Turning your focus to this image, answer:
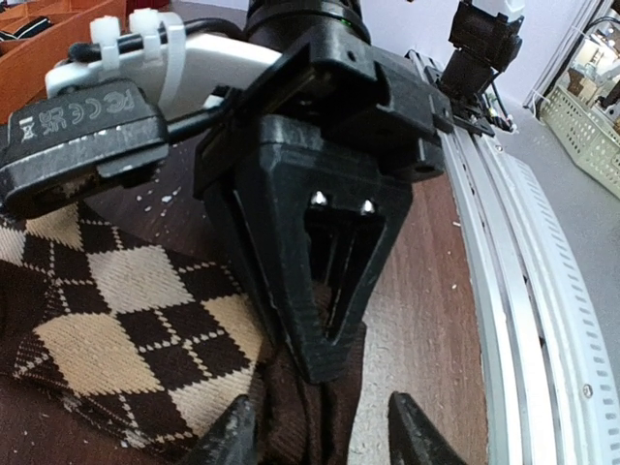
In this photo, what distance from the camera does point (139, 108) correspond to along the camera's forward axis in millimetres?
70

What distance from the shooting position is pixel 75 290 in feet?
0.34

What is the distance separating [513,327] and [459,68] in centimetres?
34.0

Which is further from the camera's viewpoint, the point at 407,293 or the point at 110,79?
the point at 407,293

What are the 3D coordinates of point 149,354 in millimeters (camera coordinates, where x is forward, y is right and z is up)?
(103, -62, -41)

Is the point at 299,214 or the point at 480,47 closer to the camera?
the point at 299,214

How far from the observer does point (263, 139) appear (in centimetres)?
8.6

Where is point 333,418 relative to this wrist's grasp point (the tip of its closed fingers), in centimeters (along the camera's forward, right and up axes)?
(0.7, 0.4, -0.8)

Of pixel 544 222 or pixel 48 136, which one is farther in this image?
pixel 544 222

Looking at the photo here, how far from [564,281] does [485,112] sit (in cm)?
29.4

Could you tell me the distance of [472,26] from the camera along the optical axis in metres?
0.30

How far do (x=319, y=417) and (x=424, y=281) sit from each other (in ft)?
0.34

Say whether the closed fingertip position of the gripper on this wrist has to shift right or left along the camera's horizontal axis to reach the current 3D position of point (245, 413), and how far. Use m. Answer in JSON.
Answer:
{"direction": "left", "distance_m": 0.021}

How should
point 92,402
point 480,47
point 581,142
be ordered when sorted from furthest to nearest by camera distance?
point 581,142 → point 480,47 → point 92,402

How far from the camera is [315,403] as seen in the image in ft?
0.33

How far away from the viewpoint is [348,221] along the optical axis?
0.13 metres

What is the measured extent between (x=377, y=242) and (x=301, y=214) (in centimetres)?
3.5

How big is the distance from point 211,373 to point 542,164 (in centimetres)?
45.7

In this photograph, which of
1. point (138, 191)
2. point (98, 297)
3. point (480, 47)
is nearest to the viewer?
point (98, 297)

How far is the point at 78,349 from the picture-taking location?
92mm

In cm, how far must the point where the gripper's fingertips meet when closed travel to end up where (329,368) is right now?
1.7

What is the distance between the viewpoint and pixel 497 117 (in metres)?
0.41

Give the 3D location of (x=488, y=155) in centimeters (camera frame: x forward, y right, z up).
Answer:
(31.5, 18.6, 9.4)

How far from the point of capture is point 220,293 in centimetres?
12.8

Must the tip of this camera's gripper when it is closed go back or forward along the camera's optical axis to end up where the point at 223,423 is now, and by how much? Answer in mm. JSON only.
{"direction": "back", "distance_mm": 20}

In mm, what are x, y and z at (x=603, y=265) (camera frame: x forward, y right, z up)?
(251, 298, -25)
